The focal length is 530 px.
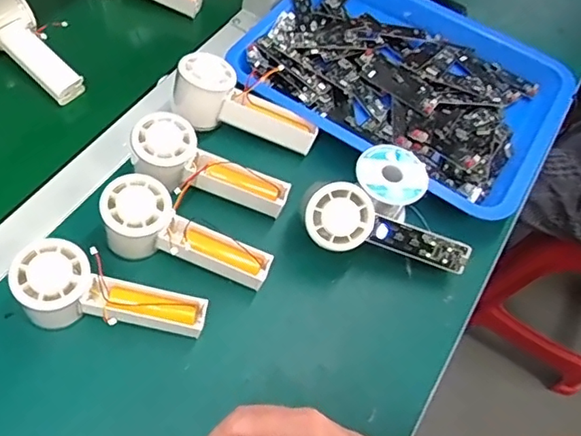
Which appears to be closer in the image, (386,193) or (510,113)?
(386,193)

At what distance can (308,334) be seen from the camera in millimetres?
465

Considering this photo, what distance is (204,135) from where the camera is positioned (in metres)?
0.549

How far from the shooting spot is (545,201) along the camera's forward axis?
883mm

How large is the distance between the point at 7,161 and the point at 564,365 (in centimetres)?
123.7

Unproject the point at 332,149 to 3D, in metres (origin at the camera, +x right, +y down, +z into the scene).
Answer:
(0.040, -0.069, 0.543)

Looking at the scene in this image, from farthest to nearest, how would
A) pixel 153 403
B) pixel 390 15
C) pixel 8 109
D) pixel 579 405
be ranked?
pixel 579 405 → pixel 8 109 → pixel 390 15 → pixel 153 403

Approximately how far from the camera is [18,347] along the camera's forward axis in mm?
410

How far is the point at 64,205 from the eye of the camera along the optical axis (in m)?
0.483

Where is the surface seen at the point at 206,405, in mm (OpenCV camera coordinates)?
(-68, 149, 420)

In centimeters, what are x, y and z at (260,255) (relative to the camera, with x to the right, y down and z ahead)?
(-2.7, 3.2, 45.4)

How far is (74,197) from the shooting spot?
490mm

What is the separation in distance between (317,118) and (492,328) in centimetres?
89.7

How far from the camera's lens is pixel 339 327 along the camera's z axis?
1.561 feet

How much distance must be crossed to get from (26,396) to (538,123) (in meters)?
0.580

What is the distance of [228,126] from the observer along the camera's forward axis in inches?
21.47

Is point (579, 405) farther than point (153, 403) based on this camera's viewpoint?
Yes

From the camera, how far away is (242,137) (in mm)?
550

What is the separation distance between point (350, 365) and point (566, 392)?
108.9 centimetres

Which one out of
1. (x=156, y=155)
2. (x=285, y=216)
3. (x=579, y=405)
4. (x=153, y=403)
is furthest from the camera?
(x=579, y=405)

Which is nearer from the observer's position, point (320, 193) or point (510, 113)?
point (320, 193)

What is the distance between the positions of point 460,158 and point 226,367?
0.309 metres
